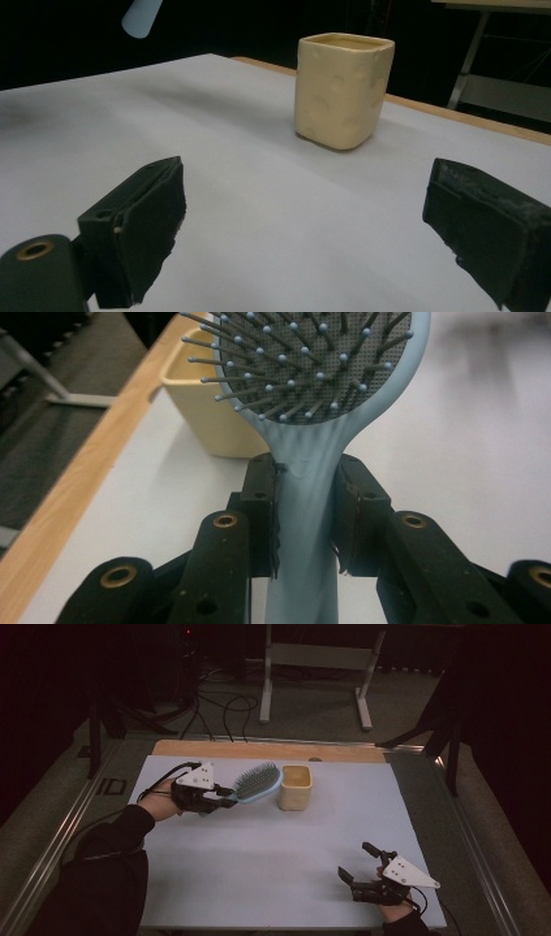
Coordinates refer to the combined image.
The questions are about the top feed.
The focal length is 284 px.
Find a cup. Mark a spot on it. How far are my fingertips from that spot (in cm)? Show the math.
Where the fingertips would meet: at (297, 172), depth ≈ 11.2 cm
Cup: at (343, 88), depth ≈ 27.6 cm
Ahead = object depth - fingertip depth = 27.6 - 11.2 = 16.4 cm
Right of the fingertips ≈ 5.8 cm
Down from the fingertips ≈ -7.2 cm
Straight-line distance = √(ahead² + right² + down²) = √(16.4² + 5.8² + (-7.2)²) = 18.8 cm
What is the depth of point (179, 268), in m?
0.19
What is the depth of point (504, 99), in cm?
143.8
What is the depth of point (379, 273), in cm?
18.7
